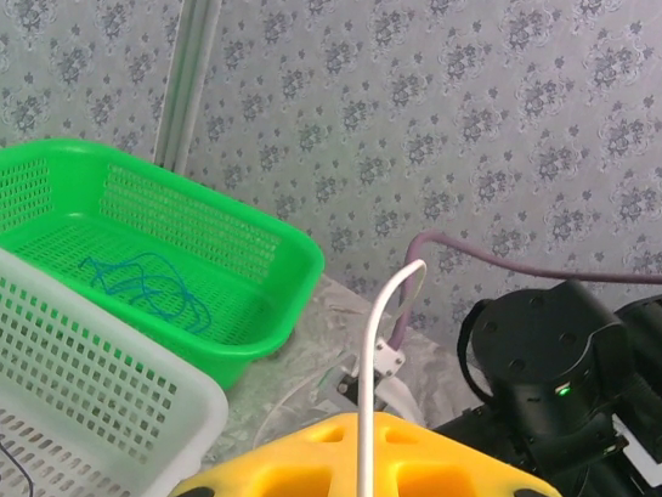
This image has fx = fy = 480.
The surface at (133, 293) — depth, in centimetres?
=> 56 centimetres.
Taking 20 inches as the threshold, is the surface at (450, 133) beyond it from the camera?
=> Yep.
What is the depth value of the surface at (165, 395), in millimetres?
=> 362 millimetres.
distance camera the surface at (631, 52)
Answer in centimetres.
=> 55 centimetres.
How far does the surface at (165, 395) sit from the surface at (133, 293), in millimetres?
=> 227 millimetres.
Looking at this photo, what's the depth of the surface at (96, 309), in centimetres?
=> 38 centimetres.
